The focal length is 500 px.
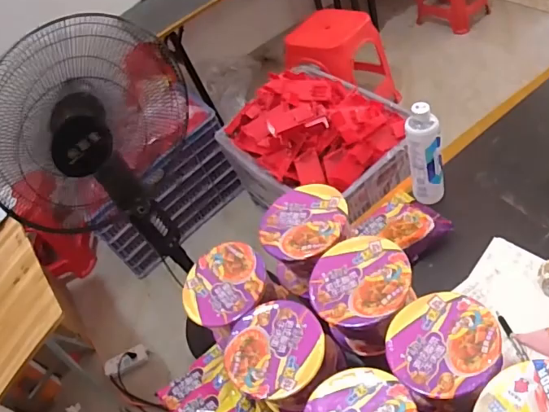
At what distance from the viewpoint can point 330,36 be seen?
1.872 meters

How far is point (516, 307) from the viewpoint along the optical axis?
703mm

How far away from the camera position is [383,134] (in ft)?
4.949

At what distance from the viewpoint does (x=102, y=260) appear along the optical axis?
215.7cm

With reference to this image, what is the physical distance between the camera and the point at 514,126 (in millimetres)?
948

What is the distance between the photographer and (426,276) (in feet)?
2.641

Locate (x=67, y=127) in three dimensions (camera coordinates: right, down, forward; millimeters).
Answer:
(-416, -153, 908)

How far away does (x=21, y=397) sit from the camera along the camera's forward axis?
155.7 centimetres

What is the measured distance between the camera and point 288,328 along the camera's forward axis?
23.99 inches

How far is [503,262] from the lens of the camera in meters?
0.763
